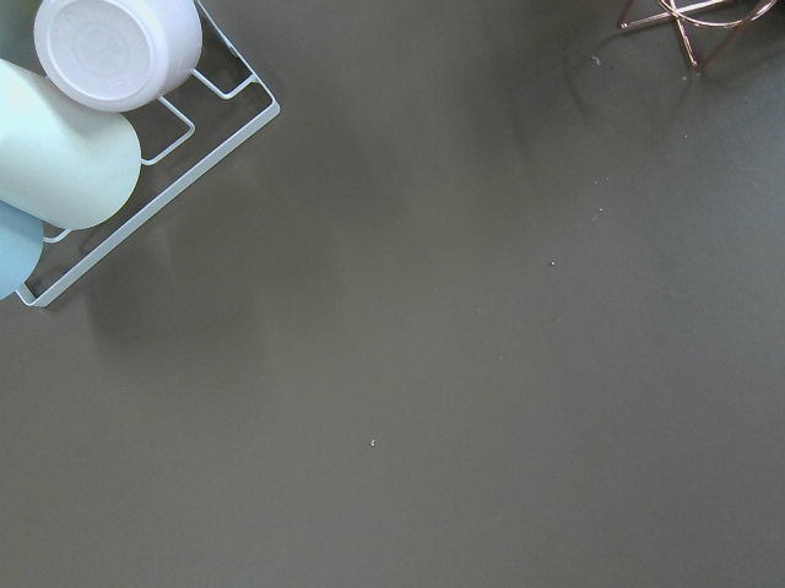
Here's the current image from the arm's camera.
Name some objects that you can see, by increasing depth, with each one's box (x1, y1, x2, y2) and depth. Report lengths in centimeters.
- white cup: [34, 0, 202, 111]; 25.9 cm
- white cup: [0, 60, 141, 229]; 28.3 cm
- light blue cup: [0, 201, 43, 299]; 31.3 cm

